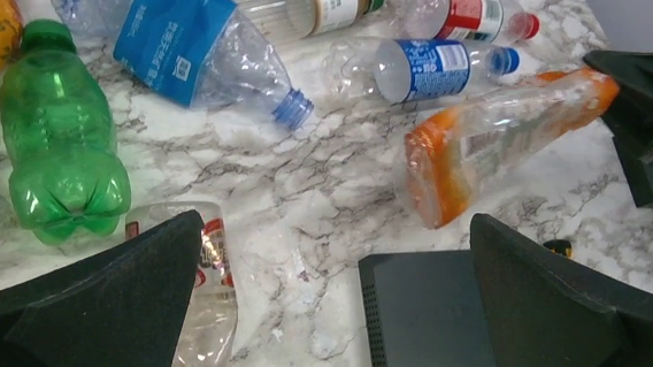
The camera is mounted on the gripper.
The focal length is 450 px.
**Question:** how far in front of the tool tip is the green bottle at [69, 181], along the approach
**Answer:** The fingertips would come level with the green bottle at [69, 181] after a forward move of 7 cm.

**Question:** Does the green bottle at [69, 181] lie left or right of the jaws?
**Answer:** With the gripper as reference, the green bottle at [69, 181] sits to the left.

